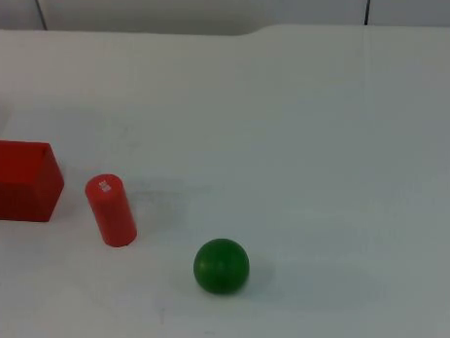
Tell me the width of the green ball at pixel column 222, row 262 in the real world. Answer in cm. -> about 4.3 cm
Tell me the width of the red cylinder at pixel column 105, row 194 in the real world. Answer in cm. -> about 2.8 cm
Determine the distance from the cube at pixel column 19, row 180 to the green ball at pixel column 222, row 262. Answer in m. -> about 0.182 m
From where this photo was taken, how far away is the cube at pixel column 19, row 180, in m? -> about 0.484 m
